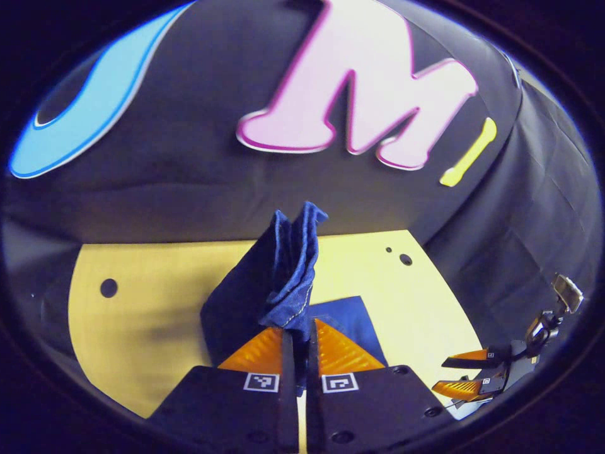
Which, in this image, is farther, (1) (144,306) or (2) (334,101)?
(1) (144,306)

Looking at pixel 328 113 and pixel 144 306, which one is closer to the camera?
pixel 328 113

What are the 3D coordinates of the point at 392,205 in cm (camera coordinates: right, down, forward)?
(22.9, -6.2, 47.6)

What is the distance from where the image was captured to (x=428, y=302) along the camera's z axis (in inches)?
19.91

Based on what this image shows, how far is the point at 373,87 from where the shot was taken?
17.7 cm

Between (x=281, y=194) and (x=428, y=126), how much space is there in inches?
11.36

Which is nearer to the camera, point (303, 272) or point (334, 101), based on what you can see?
point (303, 272)

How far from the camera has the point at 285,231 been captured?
0.145m

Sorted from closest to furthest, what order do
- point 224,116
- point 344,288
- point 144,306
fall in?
point 224,116, point 144,306, point 344,288

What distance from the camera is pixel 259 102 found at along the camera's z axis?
0.172 metres

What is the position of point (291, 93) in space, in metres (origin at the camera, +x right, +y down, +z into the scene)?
(-0.012, -0.162, 0.170)

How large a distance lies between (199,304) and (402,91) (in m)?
0.543

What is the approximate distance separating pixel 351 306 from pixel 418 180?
1.208 feet

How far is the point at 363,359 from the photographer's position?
0.076 m

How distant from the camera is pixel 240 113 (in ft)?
0.581

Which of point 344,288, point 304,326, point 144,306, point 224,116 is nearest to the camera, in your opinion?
point 304,326

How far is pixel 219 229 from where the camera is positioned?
0.362 m

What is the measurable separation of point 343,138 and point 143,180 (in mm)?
280

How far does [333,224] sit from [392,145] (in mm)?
267

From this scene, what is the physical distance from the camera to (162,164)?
19.3 centimetres

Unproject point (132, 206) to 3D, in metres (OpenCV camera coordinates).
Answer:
(-0.260, -0.038, 0.226)

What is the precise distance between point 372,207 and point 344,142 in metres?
0.242

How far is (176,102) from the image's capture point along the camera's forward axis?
0.133m
